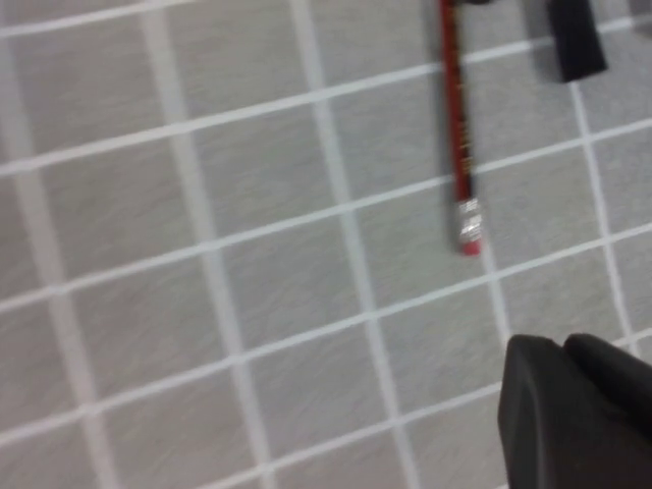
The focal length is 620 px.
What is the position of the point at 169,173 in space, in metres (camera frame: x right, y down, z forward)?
(-0.050, -0.026, 0.206)

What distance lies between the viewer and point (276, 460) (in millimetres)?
216

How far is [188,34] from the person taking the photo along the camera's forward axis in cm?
20.8

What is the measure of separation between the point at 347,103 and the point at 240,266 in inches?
2.70

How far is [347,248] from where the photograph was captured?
0.219m

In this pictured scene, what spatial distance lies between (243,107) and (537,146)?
0.110 m

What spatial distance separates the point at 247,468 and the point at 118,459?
0.139ft

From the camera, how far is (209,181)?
209 millimetres

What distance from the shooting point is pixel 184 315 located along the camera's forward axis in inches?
8.16

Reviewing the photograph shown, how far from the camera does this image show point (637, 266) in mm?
243

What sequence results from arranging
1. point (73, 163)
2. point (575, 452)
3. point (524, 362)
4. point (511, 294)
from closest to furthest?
point (575, 452)
point (524, 362)
point (73, 163)
point (511, 294)

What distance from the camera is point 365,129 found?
219 millimetres

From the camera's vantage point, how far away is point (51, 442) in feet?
0.656

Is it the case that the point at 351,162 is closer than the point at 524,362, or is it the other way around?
the point at 524,362

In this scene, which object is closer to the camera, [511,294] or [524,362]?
[524,362]

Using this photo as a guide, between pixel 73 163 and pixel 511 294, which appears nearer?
pixel 73 163

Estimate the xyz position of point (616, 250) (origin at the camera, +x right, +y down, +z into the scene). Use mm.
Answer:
(115, -1, 241)

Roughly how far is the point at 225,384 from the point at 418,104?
0.120 metres

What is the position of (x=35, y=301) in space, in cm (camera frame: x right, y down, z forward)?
(-9.0, 1.5, 19.7)

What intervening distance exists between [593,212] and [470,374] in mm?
78

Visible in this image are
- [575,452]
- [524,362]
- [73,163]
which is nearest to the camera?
[575,452]

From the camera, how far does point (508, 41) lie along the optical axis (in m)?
0.230

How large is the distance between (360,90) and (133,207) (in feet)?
0.288
